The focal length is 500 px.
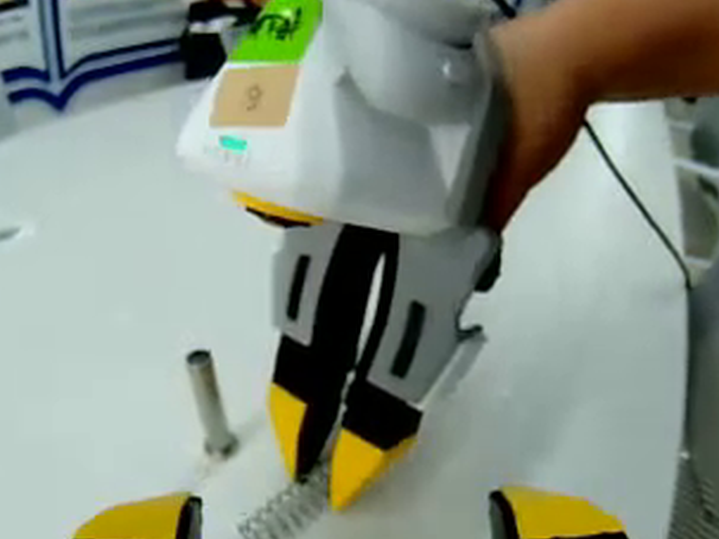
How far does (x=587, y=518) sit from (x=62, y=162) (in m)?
0.774

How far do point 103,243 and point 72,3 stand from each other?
210.9 cm

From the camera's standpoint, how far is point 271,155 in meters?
0.104

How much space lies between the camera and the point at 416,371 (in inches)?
6.31

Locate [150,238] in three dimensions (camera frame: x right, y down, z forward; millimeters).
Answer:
(-185, -27, 421)

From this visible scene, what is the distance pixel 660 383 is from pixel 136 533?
0.950 feet

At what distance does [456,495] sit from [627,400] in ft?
0.400

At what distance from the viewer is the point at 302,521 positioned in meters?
0.193

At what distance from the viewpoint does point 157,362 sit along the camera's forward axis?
0.279m

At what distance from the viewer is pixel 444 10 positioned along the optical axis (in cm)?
8.8

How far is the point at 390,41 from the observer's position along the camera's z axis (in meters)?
0.088

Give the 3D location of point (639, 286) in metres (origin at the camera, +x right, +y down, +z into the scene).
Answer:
(0.222, 0.014, 0.356)

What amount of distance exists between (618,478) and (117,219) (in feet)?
1.543

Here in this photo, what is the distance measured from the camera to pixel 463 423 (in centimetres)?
24.4

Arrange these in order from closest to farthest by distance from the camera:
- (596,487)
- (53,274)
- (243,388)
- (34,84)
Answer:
(596,487) → (243,388) → (53,274) → (34,84)

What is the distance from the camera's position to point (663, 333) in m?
0.303

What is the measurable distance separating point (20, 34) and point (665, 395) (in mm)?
2393

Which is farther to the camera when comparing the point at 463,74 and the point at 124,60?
the point at 124,60

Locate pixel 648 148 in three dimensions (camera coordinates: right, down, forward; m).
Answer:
(0.484, -0.198, 0.724)

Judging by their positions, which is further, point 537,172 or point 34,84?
point 34,84

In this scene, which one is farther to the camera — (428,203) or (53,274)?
(53,274)

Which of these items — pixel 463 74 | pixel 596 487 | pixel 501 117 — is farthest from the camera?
pixel 596 487

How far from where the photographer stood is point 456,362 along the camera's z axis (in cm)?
15.9
